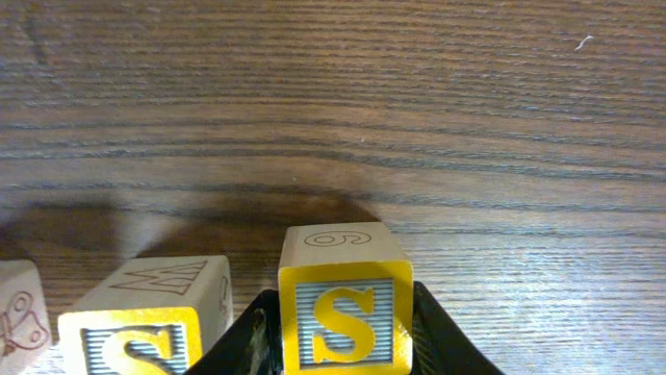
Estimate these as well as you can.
Q1. If the cube near (24, 318) started tipping sideways toward the block near (346, 279), which side of the cube near (24, 318), right or left as the camera sees it, would need a brace?
(A) left
(B) right
A1. B

Q2. Choose false or true: the cube near (24, 318) is to the left of the block near (346, 279).
(A) false
(B) true
A2. B

